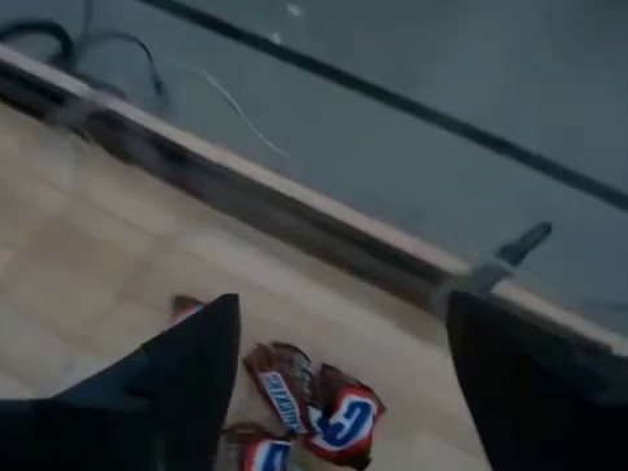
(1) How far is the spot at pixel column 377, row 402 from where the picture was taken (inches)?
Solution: Roughly 8.1 inches from the viewpoint.
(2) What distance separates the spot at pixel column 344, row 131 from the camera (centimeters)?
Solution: The spot at pixel column 344, row 131 sits about 133.2 centimeters away.
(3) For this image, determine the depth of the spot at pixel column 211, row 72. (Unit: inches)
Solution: Somewhere near 54.2 inches.
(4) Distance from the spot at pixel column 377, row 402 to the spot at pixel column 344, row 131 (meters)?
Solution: About 1.198 meters.
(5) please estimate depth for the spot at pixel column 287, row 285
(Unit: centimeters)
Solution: Estimated at 24.0 centimeters.
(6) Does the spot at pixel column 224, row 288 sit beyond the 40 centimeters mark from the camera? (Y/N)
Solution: N
